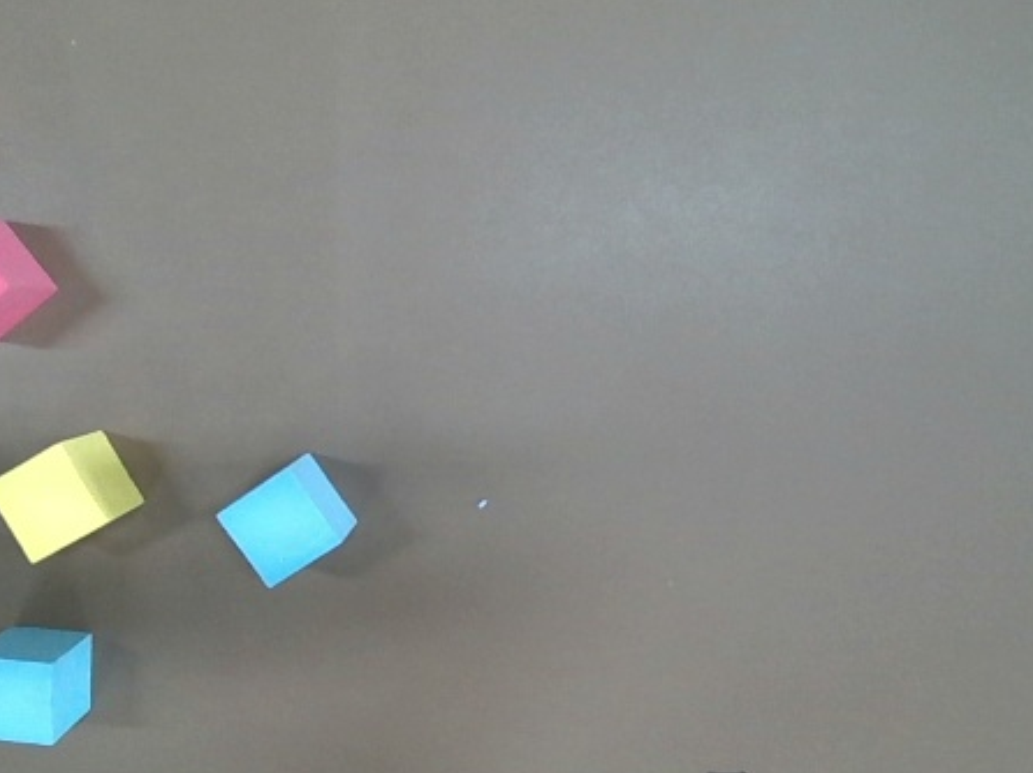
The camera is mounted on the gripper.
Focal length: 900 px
[request] Which way, right or left in the camera's view, would the yellow block seen at (61, 496) move if kicked on the side turned away from the light blue foam cube seen at (292, 519)?
[reply] Right
[request] Sweeping the light blue foam cube seen at (292, 519) away from the yellow block seen at (61, 496) means moving it which way in the image, right or left?
[reply] Right
